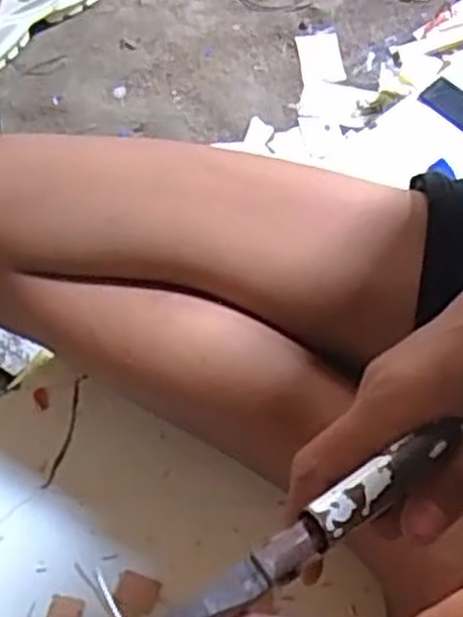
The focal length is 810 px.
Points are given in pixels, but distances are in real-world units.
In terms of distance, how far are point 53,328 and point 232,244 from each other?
12.1 centimetres

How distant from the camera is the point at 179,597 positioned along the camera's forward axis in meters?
0.532

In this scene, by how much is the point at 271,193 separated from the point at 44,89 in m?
0.402

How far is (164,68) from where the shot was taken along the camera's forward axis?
2.660 ft

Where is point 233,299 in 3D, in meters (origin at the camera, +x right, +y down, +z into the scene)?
(0.002, -0.007, 0.491)

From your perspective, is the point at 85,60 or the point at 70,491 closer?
the point at 70,491

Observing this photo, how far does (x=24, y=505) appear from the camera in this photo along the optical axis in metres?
0.563

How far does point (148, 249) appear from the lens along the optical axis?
0.493 m

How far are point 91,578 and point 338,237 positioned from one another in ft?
0.867

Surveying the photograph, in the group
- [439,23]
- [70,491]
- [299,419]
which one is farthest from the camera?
[439,23]

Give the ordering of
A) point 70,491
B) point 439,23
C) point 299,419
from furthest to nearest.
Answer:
point 439,23 > point 70,491 > point 299,419

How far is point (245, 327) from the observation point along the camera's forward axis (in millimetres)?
486

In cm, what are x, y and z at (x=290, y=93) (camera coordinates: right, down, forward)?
(5.9, -21.8, 79.2)

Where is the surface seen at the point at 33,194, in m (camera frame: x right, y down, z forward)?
(-0.119, -0.070, 0.497)

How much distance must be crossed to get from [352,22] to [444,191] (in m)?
0.398

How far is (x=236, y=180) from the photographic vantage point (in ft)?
1.623

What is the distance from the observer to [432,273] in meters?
0.480

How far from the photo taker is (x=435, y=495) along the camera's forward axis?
0.324 metres

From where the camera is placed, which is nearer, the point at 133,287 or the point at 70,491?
the point at 133,287

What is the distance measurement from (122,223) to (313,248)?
0.116 metres

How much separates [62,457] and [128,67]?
0.417 metres

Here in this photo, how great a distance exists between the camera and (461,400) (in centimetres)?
32.4
